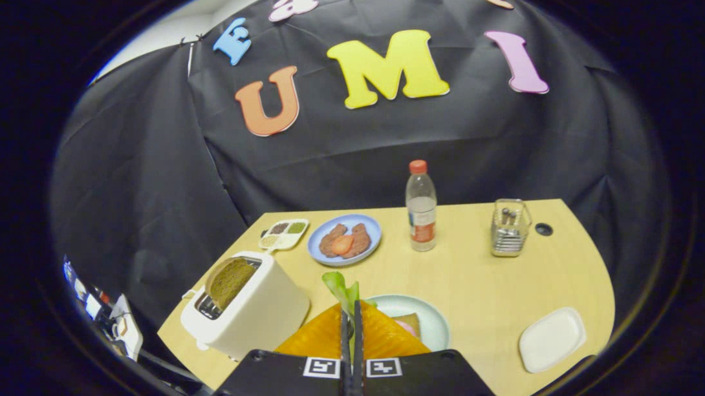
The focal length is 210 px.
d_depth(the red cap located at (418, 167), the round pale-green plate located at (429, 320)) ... 10.8 cm
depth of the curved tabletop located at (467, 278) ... 35.4 cm
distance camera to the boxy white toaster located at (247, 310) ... 22.8 cm
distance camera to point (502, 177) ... 62.6 cm
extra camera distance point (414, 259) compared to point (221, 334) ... 28.6 cm
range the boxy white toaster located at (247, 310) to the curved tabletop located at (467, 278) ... 41.4 cm
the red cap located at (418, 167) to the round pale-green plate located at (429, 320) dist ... 32.2 cm
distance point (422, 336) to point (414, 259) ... 22.9 cm
